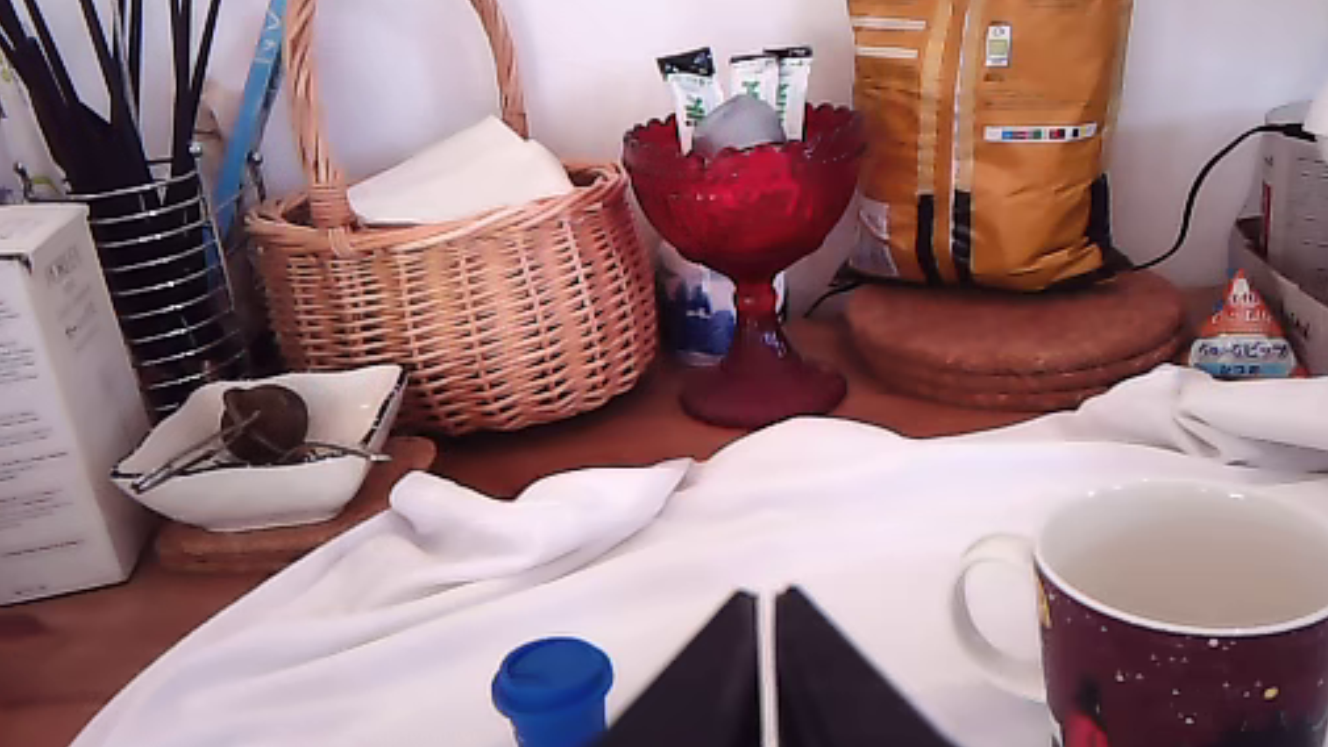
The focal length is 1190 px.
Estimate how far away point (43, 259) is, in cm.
50.5
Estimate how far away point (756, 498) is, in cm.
52.9
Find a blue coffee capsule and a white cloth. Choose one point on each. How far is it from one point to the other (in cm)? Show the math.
Blue coffee capsule: at (553, 700), depth ≈ 35.9 cm
White cloth: at (919, 485), depth ≈ 52.0 cm
Offset in the image plane ≈ 14.5 cm
Depth offset = 52.0 − 35.9 = 16.1 cm
Distance = √(offset in the image plane² + depth offset²) = √(14.5² + 16.1²) = 21.7 cm
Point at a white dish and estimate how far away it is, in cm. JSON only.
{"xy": [264, 458], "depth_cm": 56.8}
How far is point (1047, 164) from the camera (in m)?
0.674
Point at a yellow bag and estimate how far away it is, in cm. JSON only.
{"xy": [987, 51], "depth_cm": 65.1}
